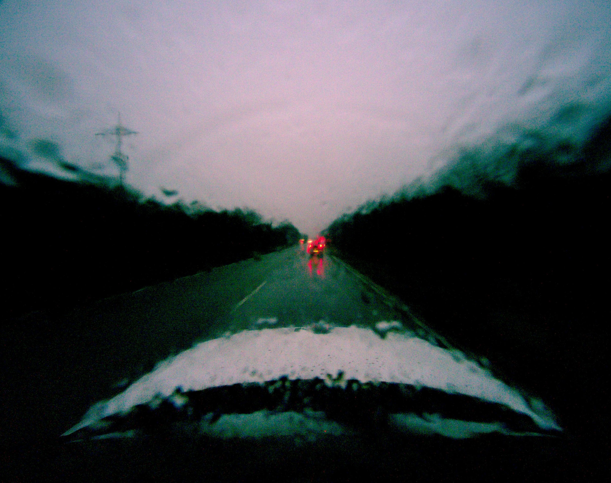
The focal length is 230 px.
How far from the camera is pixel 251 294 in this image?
22.3 feet

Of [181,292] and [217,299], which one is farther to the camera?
[181,292]

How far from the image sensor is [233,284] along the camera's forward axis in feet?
27.1

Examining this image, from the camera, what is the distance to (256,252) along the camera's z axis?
35.0 metres

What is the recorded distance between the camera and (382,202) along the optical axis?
29.0 m

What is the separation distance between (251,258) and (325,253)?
25.5 feet

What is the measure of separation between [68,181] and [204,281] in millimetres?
8854

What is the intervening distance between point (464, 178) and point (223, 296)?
12714 millimetres

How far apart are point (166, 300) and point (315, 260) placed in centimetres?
1892

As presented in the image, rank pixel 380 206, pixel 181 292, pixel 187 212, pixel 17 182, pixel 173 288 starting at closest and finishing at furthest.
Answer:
1. pixel 181 292
2. pixel 173 288
3. pixel 17 182
4. pixel 187 212
5. pixel 380 206

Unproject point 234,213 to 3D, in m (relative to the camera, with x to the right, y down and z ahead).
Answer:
(-10.25, -3.63, 31.15)

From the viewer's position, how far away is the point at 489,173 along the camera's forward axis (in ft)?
33.4

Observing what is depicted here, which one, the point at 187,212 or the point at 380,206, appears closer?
the point at 187,212

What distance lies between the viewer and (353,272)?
439 inches

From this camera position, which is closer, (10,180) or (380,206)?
(10,180)

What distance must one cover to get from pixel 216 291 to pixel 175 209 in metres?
13.9

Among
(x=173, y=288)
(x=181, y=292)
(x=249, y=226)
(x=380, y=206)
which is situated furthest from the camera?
(x=249, y=226)

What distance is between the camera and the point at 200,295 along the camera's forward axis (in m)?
6.63

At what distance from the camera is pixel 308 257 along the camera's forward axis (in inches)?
962

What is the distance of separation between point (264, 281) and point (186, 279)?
3559 mm

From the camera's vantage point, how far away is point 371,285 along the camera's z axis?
7704 millimetres

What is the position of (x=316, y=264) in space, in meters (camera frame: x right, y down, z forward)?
(0.72, 2.56, 24.33)

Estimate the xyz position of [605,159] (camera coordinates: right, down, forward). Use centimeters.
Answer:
(793, -214, 613)
